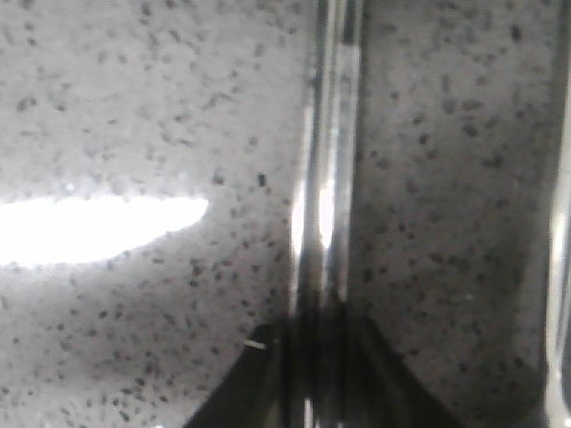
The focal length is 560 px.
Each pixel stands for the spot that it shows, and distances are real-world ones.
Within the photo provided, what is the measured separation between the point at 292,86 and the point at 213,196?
28 millimetres

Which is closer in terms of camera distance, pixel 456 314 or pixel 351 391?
pixel 351 391

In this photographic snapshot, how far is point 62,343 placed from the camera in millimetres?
121

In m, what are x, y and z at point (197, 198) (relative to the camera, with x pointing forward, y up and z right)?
(0.116, 0.003, -0.018)

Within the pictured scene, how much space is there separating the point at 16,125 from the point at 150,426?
0.070 meters

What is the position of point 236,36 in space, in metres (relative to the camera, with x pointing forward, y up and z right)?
(0.110, 0.035, -0.010)

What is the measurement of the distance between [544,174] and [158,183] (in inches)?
3.22

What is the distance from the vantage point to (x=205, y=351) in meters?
0.123

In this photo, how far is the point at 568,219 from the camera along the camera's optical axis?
0.396ft

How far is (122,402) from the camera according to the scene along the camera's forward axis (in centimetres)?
12.5

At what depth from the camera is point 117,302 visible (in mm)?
120

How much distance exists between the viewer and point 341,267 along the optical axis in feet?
0.391

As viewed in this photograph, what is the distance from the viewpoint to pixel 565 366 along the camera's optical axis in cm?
12.9

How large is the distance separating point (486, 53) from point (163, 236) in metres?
0.076

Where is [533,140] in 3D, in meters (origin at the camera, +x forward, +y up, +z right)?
(0.117, 0.015, 0.053)

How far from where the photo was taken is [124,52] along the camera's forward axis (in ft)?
0.361

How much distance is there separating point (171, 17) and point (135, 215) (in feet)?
0.131

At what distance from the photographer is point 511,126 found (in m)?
0.116

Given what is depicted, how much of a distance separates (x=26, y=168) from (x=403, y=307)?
0.275 feet
